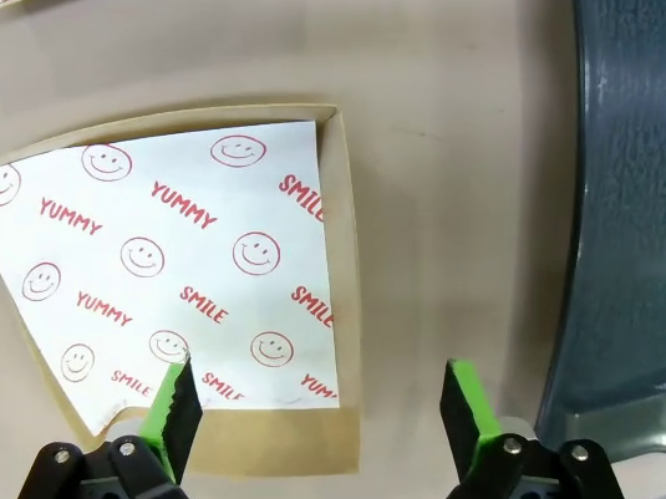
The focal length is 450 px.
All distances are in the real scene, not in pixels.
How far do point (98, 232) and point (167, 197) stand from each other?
0.031 meters

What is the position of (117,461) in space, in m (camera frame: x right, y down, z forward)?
(-0.047, 0.047, 0.084)

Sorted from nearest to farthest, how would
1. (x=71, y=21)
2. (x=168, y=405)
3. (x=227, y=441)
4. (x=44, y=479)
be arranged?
1. (x=44, y=479)
2. (x=168, y=405)
3. (x=71, y=21)
4. (x=227, y=441)

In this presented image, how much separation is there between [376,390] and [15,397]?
0.672ft

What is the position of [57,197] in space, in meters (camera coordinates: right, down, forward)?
(-0.097, -0.019, 0.138)

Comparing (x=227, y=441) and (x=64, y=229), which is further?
(x=227, y=441)

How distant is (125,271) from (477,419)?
0.138m

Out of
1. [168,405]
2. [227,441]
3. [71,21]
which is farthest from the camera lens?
[227,441]

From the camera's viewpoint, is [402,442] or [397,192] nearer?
[397,192]

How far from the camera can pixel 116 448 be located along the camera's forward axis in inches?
3.46

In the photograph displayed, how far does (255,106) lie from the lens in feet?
0.480

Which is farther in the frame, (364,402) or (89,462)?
(364,402)

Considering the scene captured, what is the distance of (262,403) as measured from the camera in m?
0.197

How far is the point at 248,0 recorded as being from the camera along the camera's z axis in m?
0.133

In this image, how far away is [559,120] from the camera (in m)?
0.146

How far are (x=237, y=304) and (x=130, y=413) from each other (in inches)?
3.53

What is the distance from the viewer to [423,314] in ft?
0.583

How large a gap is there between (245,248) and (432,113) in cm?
8.4

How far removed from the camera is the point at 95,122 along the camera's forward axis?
0.487ft

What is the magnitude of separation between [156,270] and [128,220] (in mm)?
25

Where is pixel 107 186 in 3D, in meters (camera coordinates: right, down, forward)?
(-0.078, -0.022, 0.141)

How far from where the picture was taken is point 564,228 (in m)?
0.163

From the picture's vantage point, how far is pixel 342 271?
0.561 ft
